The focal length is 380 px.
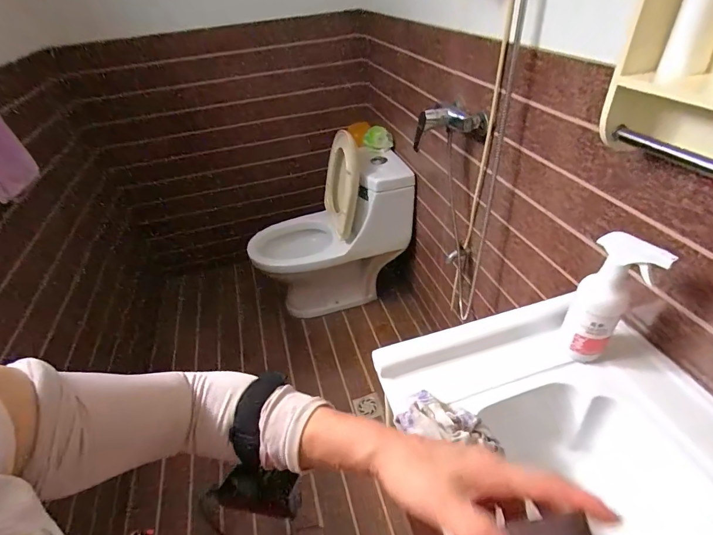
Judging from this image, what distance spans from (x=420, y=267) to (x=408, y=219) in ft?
0.816

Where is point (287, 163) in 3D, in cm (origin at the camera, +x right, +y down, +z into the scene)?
(-36.3, -54.3, 199.5)

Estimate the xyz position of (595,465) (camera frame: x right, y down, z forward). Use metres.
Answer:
(0.369, 0.305, 0.590)

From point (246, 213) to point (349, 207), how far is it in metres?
0.825

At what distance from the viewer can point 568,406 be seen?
0.615 meters

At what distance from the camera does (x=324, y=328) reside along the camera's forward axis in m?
1.945

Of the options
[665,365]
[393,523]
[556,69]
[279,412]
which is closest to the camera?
[279,412]

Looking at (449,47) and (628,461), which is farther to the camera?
(449,47)

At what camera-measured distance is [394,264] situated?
1.760m

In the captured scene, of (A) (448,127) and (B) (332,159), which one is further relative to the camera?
(B) (332,159)

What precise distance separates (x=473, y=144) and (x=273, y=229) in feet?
3.326

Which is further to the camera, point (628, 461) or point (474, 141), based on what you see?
point (474, 141)

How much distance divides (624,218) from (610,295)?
19.7cm

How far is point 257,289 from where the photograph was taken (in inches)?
73.37

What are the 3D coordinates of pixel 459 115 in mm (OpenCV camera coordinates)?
(268, -394, 989)

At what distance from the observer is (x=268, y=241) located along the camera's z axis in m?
1.763

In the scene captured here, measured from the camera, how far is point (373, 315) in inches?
75.29

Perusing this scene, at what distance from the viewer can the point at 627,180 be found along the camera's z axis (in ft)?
2.152

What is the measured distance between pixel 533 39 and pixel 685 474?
80.6cm

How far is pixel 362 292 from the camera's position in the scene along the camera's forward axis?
188.5 centimetres

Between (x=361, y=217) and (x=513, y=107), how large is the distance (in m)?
0.838

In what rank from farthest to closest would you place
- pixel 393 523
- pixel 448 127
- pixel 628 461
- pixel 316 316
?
pixel 316 316 > pixel 393 523 > pixel 448 127 > pixel 628 461

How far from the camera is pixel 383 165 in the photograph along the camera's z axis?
1563 mm
